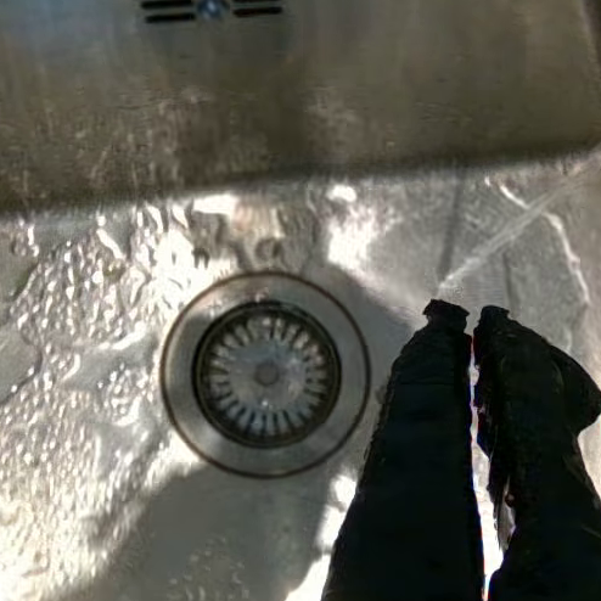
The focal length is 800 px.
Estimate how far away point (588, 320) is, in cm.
45.5
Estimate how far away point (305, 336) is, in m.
0.440
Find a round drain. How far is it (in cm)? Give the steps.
Pixel: (264, 349)
Opposite edges: (163, 375), (368, 375)
Apparent span = 368 − 163 = 205 px
True span ≈ 11.1 cm
Depth = focal length × true span / apparent span = 800 × 11.1 / 205 = 43.3 cm
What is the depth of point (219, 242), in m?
0.433
